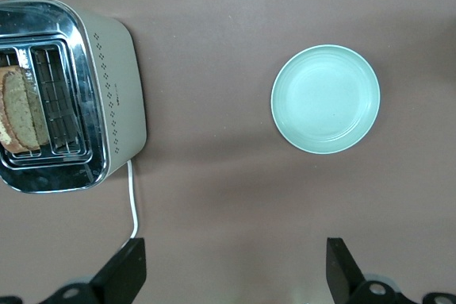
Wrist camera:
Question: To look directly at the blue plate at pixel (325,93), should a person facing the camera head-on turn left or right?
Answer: left

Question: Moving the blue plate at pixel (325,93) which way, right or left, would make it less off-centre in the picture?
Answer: left

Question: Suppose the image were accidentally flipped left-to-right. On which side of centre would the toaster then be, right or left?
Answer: right

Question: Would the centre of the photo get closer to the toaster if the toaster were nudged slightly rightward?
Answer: yes

